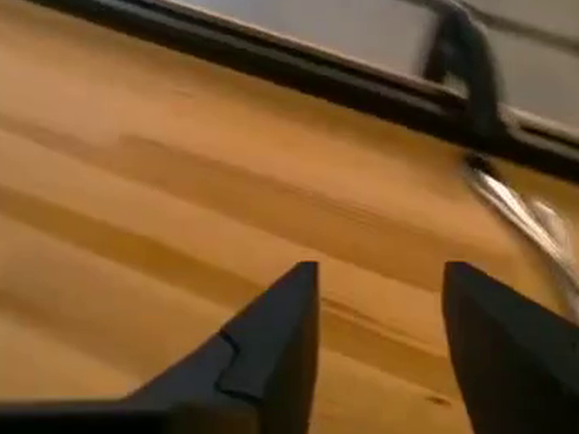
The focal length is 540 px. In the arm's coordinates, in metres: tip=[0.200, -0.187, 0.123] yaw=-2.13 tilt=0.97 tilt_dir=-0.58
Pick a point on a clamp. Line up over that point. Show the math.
Clamp: pixel (463, 47)
Spot straight below the gripper: (349, 429)
Offset right in the picture ≈ 0.064 m
Offset up in the picture ≈ 0.193 m
Picture right, in the arm's axes = (cos(yaw), sin(yaw)) = (cos(-2.13), sin(-2.13)) = (-0.531, -0.848)
Picture up, in the arm's axes = (-sin(yaw), cos(yaw)) = (0.848, -0.531)
Move = offset right · picture right + offset up · picture up = 0.064 · (-0.531, -0.848) + 0.193 · (0.848, -0.531) = (0.130, -0.157) m
Goal = tip + move = (0.200, -0.187) + (0.130, -0.157) = (0.330, -0.344) m
Distance to move = √(0.130² + (-0.157)²) = 0.204 m
Lined up to begin with (within 0.02 m)? 0.204 ≥ 0.02, so no
